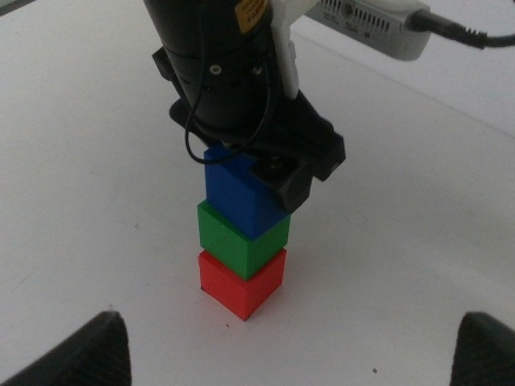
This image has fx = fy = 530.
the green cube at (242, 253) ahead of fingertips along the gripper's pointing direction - 236 millimeters
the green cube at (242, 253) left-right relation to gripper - left
